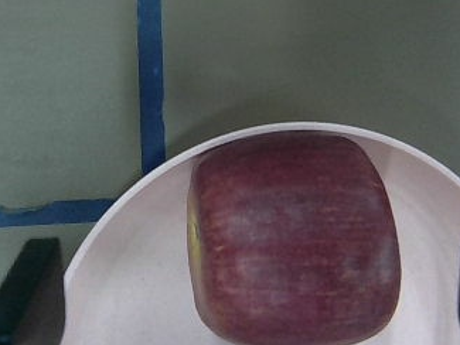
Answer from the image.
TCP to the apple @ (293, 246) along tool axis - 0.039 metres
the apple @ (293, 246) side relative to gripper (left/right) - right
